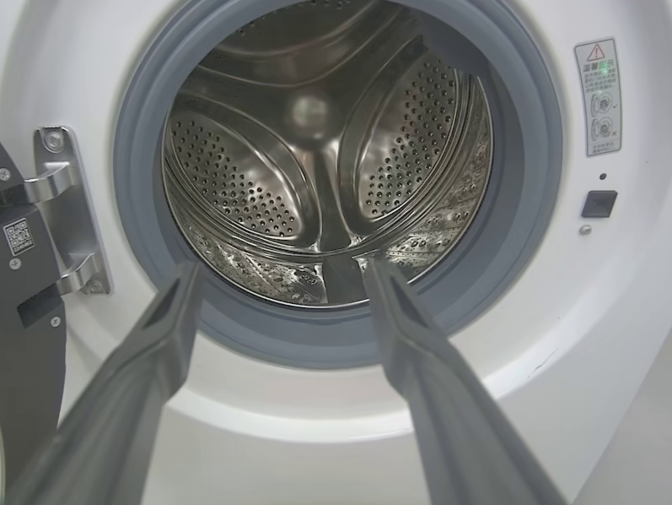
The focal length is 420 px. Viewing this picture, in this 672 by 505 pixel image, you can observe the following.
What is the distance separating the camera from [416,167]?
29.08 inches

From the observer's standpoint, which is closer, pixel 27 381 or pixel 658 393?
pixel 27 381

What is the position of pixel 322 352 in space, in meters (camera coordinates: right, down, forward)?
(-0.014, 0.097, 0.405)

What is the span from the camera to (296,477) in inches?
18.25

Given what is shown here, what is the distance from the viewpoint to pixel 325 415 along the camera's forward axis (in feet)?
1.45

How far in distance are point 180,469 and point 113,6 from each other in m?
0.45

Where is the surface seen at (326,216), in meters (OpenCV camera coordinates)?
(-0.019, -0.065, 0.759)

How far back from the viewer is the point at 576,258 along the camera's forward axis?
37.3 centimetres

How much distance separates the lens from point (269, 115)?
65.7cm

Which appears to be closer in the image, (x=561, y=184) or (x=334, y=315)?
(x=561, y=184)

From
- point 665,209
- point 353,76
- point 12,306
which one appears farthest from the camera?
point 353,76

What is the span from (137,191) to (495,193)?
11.82 inches

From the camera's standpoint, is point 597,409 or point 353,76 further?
point 353,76

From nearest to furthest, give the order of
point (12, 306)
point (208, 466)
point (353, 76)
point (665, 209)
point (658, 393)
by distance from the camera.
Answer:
point (12, 306) → point (665, 209) → point (208, 466) → point (353, 76) → point (658, 393)

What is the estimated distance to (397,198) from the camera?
2.498ft

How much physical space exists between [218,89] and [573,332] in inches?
22.15

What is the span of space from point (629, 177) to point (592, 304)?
11.2 cm

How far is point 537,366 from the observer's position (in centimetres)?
40.8

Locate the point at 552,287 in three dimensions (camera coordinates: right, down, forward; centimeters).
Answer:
(19.0, 3.1, 38.7)

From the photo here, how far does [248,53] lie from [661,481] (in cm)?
90.2

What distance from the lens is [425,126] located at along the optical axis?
27.84 inches

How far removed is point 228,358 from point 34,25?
306 millimetres

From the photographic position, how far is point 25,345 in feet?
0.87
